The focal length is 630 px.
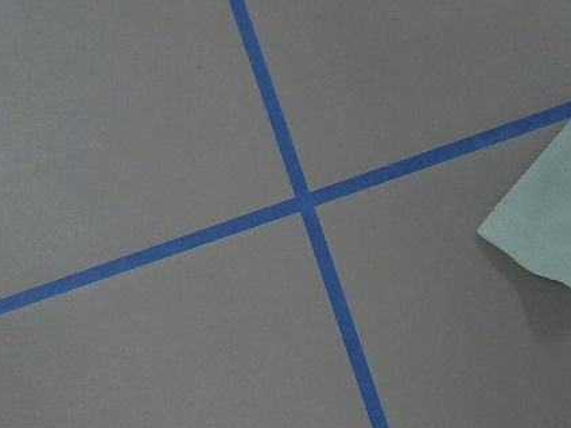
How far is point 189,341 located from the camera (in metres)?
0.424

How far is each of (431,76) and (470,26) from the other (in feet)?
0.143

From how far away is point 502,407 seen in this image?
384mm

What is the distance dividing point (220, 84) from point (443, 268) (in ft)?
0.659

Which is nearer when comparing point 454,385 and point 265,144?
point 454,385

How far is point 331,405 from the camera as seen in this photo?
15.80 inches

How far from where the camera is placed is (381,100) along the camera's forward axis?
42.8 centimetres

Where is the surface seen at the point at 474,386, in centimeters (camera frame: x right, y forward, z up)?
(12.0, 38.8, -11.0)

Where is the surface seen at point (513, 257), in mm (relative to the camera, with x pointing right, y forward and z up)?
(146, 391, -28)

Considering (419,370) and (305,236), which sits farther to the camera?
(305,236)

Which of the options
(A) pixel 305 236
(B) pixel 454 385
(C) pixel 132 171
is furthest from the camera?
(C) pixel 132 171

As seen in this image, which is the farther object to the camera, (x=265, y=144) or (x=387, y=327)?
(x=265, y=144)

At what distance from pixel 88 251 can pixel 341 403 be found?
20.4 centimetres

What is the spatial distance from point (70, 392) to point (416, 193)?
271mm

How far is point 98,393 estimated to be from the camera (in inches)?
16.87

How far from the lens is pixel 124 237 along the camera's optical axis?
1.453ft

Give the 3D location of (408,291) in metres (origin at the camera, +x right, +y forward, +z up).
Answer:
(0.081, 0.405, -0.051)

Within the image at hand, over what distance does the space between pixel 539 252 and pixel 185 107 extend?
259mm

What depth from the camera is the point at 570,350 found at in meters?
0.382

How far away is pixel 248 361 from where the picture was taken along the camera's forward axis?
0.415 meters

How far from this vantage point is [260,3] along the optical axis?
0.453m

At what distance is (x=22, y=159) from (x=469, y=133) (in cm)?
31.6

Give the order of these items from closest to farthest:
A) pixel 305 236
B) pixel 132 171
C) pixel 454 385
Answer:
pixel 454 385
pixel 305 236
pixel 132 171
